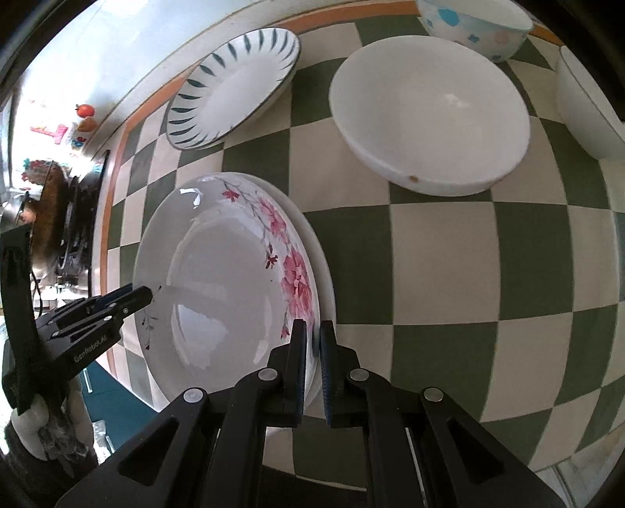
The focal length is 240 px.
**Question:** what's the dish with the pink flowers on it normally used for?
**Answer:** It's normally used for serving or eating food.

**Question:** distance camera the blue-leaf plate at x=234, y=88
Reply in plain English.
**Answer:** Its depth is about 8.3 inches.

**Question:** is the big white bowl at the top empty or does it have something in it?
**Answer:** It looks empty.

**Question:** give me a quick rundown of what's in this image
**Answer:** A black gripper is at the edge of a flower-patterned plate on a green and cream checked tabletop, with several bowls and a leaf-patterned dish around it and another gripper-like device at the left.

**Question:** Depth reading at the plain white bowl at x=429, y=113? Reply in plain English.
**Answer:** 4.8 inches or so.

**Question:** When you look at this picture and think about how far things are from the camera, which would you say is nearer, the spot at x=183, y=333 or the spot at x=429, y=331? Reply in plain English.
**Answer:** The spot at x=429, y=331 is in front.

